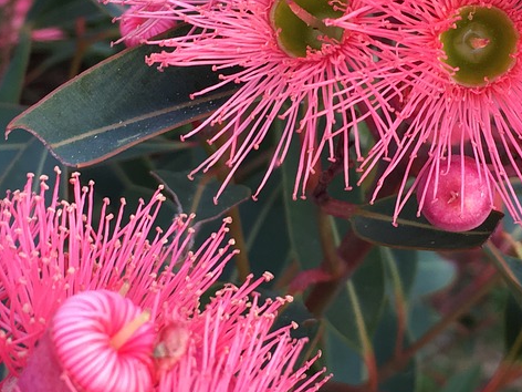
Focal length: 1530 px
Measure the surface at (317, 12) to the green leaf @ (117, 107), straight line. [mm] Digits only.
29
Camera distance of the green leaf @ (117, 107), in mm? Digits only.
198
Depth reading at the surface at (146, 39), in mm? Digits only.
200
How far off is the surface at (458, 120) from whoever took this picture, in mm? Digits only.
189
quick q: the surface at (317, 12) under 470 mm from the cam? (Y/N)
Y
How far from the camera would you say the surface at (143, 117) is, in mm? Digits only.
197
